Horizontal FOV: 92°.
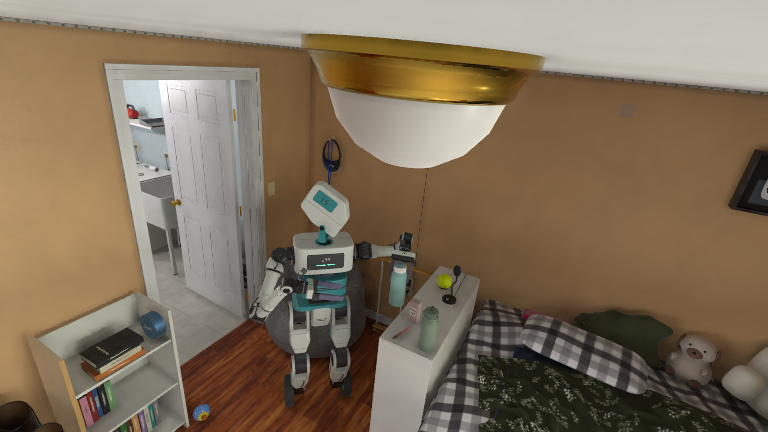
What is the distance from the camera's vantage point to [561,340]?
84.96 inches

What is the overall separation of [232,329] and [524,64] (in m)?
3.422

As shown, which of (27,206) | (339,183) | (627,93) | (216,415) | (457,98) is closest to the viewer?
(457,98)

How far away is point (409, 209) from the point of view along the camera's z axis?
2.983 m

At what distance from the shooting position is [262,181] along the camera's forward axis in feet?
9.359

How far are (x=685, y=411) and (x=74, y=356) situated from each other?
3.065m

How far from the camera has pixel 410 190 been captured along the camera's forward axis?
115.22 inches

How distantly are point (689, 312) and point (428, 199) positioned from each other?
5.837ft

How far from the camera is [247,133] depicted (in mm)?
2685

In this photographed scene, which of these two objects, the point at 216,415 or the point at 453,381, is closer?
the point at 453,381

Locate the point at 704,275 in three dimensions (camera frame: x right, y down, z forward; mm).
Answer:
(1867, 347, 2178)

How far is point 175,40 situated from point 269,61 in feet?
2.304

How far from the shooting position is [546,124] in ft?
7.645

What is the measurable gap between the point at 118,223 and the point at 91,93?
2.194 feet

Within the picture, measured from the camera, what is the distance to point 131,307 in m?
2.145

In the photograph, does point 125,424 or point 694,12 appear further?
point 125,424

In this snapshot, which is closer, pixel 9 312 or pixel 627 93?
pixel 9 312

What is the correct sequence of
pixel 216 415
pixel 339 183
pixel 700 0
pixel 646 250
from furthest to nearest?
1. pixel 339 183
2. pixel 216 415
3. pixel 646 250
4. pixel 700 0

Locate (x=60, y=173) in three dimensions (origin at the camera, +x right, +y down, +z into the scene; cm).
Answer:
(-149.0, -19.6, 172.3)

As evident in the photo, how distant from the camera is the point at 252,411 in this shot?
2.521 metres

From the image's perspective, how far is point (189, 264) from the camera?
139.22 inches

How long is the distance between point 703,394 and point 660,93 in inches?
67.17

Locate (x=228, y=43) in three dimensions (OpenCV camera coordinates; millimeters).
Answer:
(-961, -1066, 2312)
